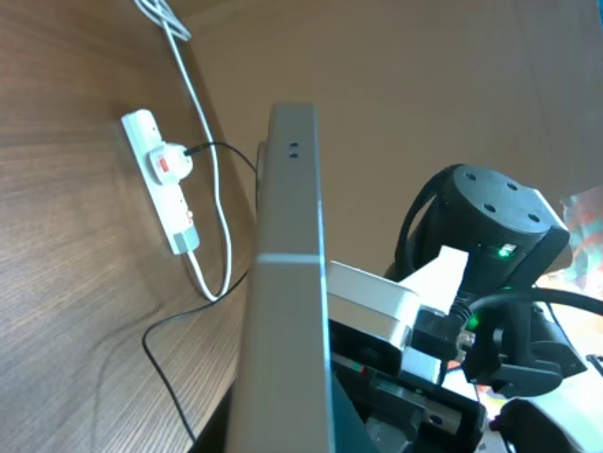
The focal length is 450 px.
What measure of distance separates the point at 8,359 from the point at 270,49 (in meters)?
0.78

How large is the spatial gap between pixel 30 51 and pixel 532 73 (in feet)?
2.84

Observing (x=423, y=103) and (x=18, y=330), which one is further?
(x=423, y=103)

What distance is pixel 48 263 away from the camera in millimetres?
388

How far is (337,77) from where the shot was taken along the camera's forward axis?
92.3 cm

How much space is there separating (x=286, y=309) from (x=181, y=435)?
510mm

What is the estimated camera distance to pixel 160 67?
753 mm

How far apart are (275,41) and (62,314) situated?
28.49 inches

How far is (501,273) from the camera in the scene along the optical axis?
0.23 meters

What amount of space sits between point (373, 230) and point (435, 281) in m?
0.83

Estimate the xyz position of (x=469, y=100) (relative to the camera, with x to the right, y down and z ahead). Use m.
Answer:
(0.341, -0.255, 0.908)

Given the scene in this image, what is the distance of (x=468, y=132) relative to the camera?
922 mm

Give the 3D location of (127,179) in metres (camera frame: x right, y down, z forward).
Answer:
(-0.219, -0.058, 0.553)

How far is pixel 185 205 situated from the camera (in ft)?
2.10

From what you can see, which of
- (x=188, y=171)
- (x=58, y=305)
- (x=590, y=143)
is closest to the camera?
(x=58, y=305)

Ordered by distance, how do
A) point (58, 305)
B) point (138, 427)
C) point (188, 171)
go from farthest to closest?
point (188, 171)
point (138, 427)
point (58, 305)

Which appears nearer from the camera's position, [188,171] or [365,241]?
[188,171]

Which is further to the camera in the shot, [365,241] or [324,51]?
[365,241]

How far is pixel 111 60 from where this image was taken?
59.7cm

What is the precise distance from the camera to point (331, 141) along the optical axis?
3.130ft

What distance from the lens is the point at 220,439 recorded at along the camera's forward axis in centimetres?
6.2

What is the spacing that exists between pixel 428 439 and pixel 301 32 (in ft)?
2.83

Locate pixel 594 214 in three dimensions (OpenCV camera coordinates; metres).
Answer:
(1.427, -0.060, 2.181)
